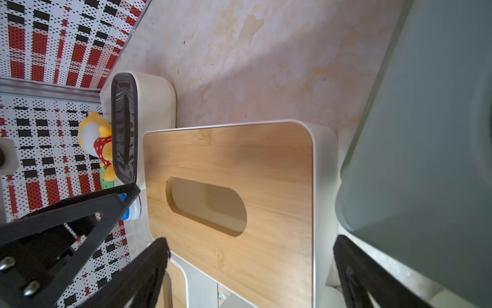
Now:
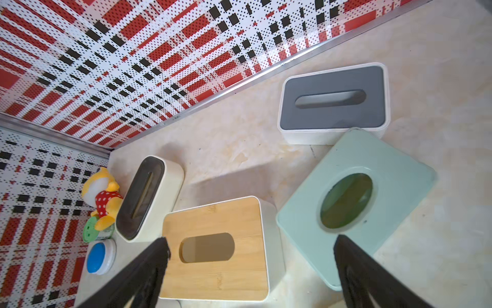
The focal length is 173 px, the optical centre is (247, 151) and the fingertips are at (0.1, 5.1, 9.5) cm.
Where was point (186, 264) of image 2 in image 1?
[176, 215]
